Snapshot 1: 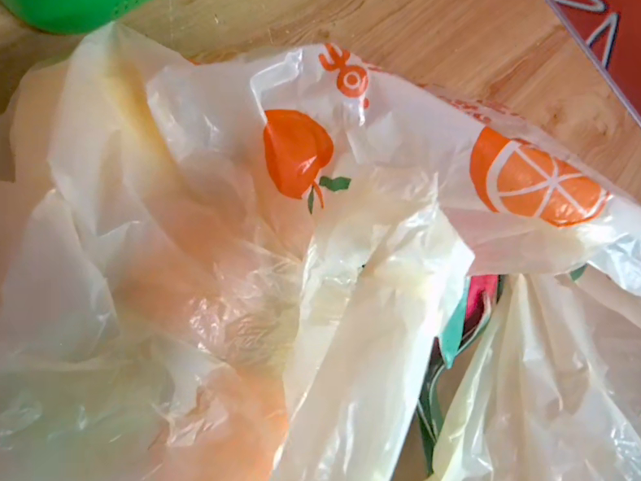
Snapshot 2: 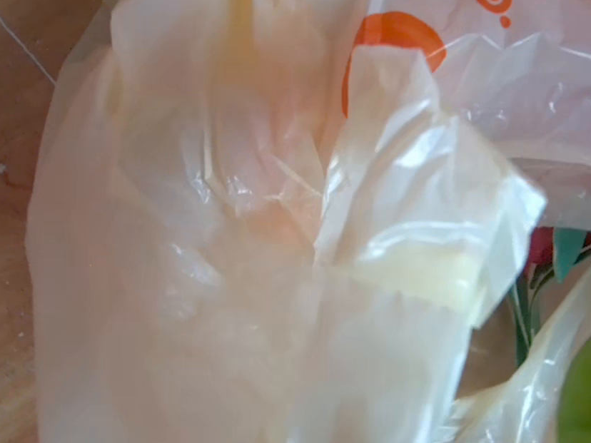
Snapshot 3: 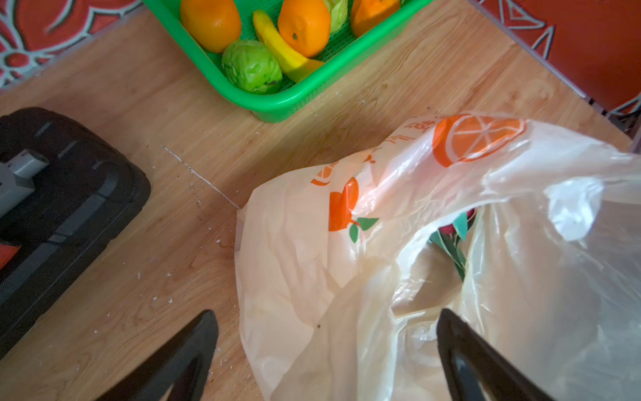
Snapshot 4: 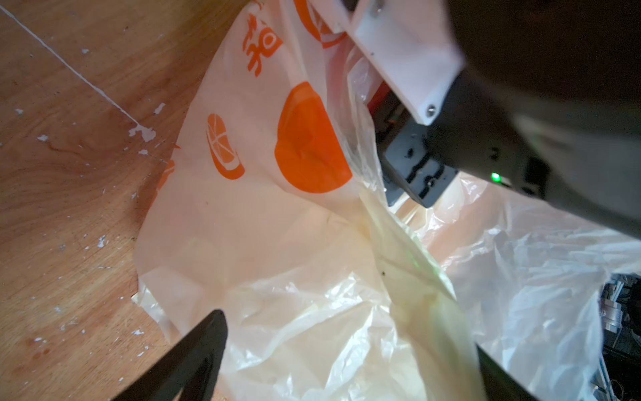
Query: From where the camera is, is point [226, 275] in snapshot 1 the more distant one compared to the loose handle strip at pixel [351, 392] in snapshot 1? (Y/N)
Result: Y
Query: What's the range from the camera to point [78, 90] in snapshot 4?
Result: 15.8 cm
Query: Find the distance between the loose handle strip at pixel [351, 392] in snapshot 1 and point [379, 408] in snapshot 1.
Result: 0.8 cm
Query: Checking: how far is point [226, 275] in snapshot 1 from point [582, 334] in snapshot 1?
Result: 18.4 cm
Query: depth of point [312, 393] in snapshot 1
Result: 14.5 cm
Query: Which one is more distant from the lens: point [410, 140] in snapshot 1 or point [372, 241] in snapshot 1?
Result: Point [410, 140] in snapshot 1
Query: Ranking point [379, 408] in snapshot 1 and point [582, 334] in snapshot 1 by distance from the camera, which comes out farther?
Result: Point [582, 334] in snapshot 1
